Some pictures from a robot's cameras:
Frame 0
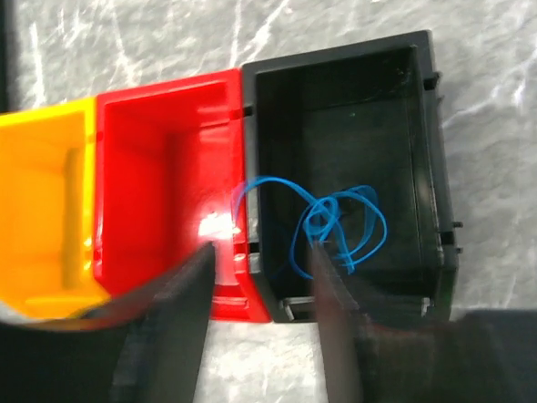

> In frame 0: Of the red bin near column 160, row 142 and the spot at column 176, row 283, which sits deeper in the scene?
red bin near column 160, row 142
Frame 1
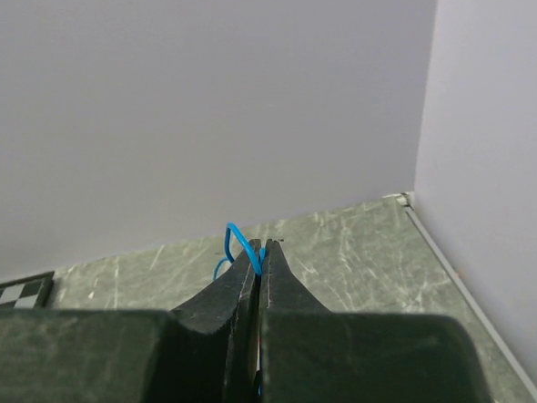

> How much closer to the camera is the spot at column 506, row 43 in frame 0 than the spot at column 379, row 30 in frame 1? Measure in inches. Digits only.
10
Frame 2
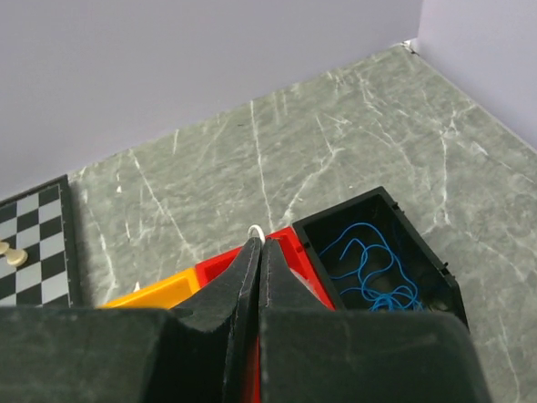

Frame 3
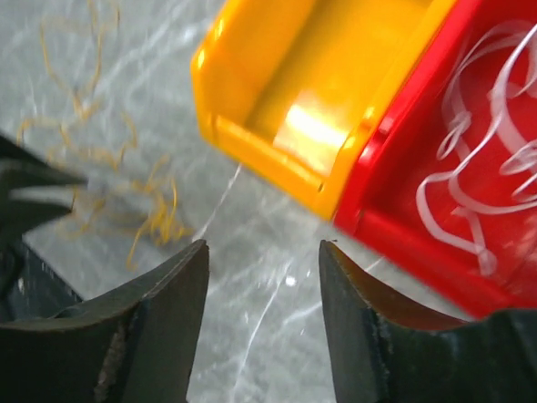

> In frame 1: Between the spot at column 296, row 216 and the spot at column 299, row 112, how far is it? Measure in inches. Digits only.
9
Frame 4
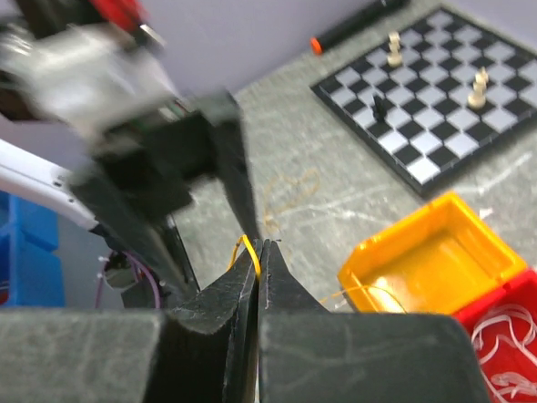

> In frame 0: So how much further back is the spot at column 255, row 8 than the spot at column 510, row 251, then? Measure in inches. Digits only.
3
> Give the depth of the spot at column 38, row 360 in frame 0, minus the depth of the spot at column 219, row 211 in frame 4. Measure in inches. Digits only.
-23
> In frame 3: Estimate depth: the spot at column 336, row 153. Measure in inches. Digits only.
10
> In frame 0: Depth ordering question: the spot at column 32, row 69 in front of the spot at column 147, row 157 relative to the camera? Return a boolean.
False
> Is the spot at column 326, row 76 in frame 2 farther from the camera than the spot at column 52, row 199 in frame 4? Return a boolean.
True
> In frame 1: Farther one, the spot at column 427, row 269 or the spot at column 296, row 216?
spot at column 296, row 216
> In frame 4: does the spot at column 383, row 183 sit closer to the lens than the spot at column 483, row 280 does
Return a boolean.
False
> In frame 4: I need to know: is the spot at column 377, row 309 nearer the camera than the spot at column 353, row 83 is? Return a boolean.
True
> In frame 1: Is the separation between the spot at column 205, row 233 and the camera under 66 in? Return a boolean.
True
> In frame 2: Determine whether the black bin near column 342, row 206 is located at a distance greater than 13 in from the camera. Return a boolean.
True
